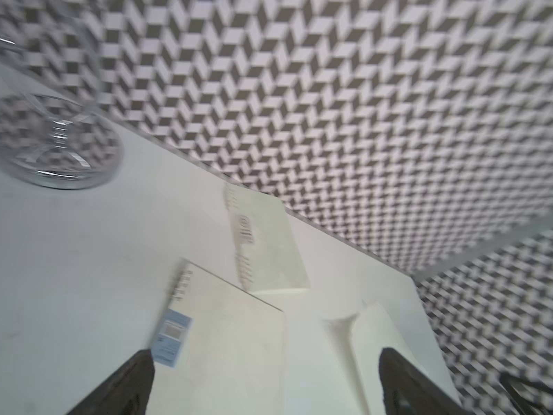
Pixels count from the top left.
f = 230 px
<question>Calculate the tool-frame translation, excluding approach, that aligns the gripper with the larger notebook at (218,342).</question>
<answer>40 millimeters to the left / 203 millimeters down</answer>
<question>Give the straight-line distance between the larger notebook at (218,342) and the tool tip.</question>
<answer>approximately 258 millimeters</answer>
